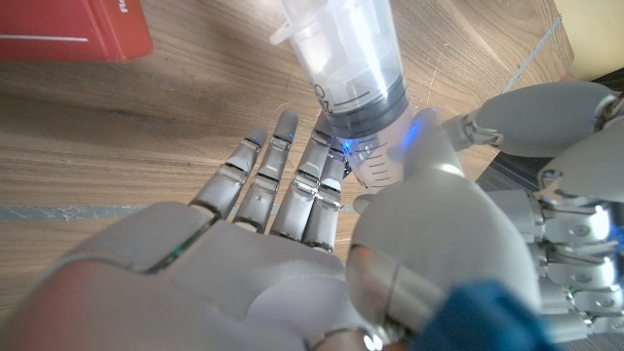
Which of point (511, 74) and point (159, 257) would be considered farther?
point (511, 74)

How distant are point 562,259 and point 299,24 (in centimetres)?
14.1

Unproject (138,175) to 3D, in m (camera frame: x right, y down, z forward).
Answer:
(-0.202, -0.008, 0.249)

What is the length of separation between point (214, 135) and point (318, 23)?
21.1cm

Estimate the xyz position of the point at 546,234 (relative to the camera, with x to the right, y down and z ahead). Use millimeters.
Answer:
(94, 19, 89)

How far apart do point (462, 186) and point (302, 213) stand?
0.070 meters

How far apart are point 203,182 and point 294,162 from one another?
12.8cm

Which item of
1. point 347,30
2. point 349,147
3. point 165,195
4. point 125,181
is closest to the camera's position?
point 347,30

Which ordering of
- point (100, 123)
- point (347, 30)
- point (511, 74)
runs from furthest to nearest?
point (511, 74), point (100, 123), point (347, 30)

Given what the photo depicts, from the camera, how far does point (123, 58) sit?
163 mm

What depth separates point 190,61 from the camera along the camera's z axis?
0.696ft

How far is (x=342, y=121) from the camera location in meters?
0.112

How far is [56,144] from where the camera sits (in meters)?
0.203

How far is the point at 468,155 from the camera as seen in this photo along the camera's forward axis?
1.833 ft

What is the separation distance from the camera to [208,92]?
0.233 m

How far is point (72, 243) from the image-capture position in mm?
259

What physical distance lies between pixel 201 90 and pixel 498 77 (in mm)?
539

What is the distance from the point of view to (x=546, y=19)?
1.329ft

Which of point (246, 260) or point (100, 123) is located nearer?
point (246, 260)

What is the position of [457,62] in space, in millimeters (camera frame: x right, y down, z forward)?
(239, -187, 367)

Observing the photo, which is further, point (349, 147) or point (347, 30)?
point (349, 147)

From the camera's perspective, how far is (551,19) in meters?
0.411

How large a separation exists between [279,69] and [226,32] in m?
0.061
